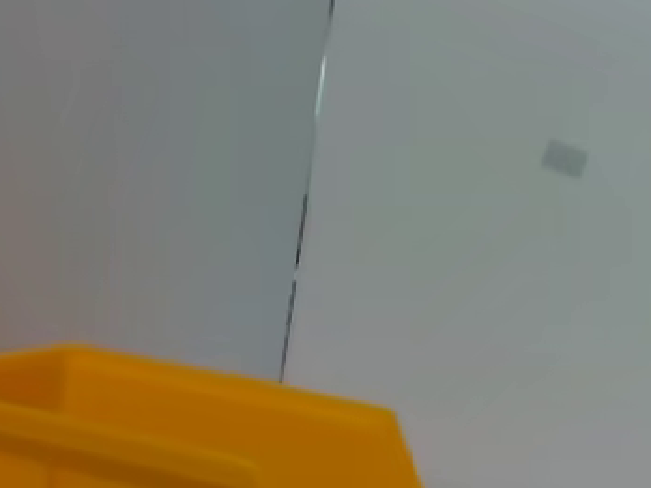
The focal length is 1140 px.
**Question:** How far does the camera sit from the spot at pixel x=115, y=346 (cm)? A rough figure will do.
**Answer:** 69

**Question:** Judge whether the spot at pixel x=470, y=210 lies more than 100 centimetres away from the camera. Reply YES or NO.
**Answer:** NO.

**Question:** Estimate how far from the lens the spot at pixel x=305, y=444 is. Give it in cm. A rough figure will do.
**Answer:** 54

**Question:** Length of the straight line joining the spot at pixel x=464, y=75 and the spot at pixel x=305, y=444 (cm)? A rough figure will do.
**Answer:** 38

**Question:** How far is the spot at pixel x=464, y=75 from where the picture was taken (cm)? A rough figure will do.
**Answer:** 83

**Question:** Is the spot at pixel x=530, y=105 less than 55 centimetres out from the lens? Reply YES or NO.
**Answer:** NO.

